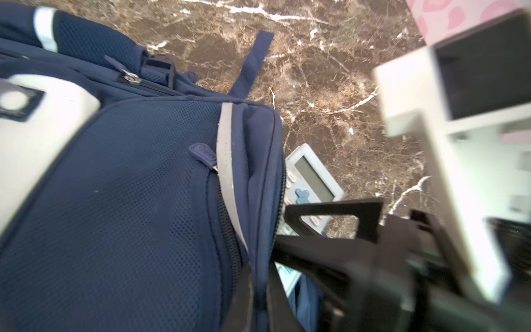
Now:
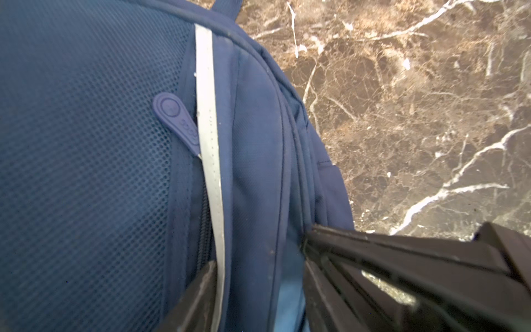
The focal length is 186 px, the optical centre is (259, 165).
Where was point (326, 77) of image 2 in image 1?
[297, 138]
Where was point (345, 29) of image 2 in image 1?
[309, 106]
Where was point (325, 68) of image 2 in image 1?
[296, 132]
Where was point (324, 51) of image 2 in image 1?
[295, 121]
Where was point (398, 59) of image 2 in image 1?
[345, 127]
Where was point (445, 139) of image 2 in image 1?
[381, 183]
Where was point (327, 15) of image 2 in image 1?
[297, 97]
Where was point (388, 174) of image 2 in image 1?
hidden
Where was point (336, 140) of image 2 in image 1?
hidden
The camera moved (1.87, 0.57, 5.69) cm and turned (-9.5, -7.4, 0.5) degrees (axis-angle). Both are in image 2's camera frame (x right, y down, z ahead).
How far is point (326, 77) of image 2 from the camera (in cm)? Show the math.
In image 1: (297, 138)
Lens distortion: small, but non-square pixels can throw off triangulation
Estimated depth ≈ 19.2 cm
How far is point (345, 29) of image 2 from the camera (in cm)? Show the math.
In image 1: (309, 106)
Lens distortion: small, but non-square pixels can throw off triangulation
Estimated depth ≈ 19.9 cm
